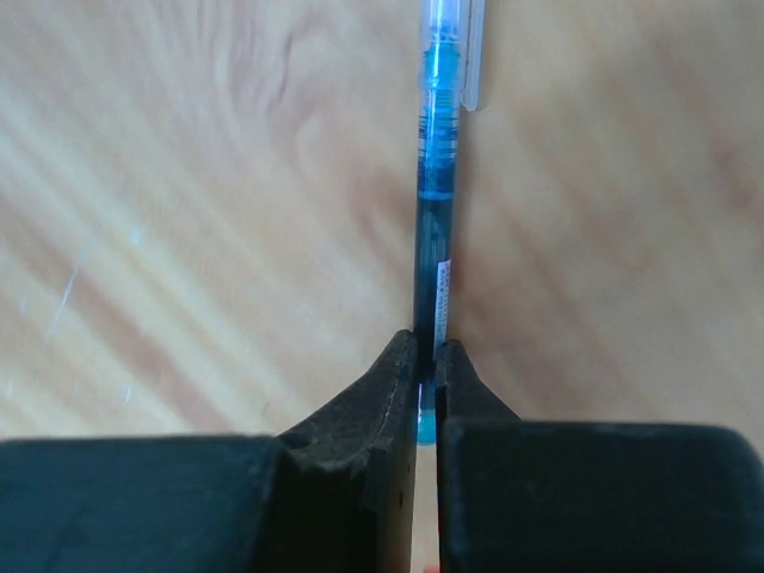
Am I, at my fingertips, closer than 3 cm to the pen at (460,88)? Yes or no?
no

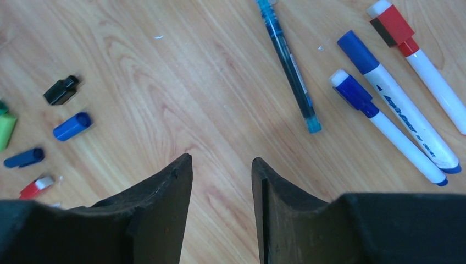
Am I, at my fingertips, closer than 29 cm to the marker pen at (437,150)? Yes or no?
yes

